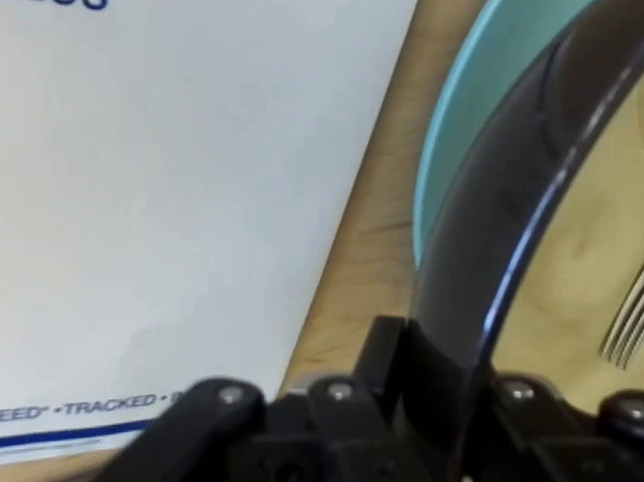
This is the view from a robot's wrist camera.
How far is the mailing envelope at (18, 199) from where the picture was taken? 22.6 centimeters
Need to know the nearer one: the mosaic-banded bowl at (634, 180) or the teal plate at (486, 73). the mosaic-banded bowl
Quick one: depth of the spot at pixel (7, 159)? 21.8 centimeters
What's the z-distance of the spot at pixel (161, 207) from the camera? 25.2 centimeters
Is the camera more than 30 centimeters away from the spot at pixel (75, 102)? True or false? false
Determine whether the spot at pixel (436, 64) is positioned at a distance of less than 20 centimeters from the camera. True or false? false
